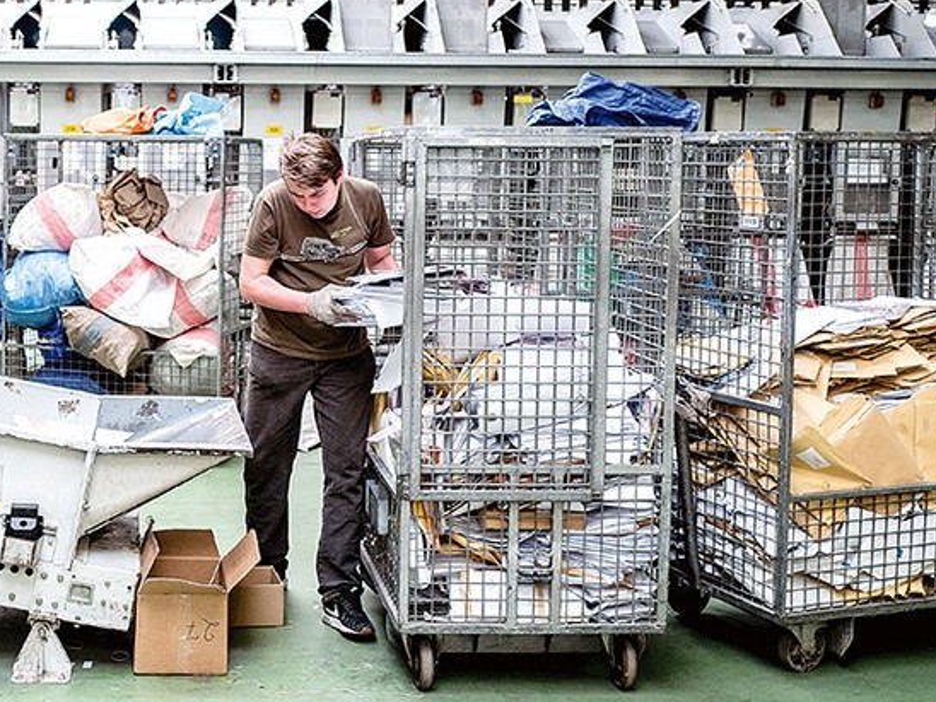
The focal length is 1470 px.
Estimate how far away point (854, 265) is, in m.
5.516
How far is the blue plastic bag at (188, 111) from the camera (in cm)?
632.0
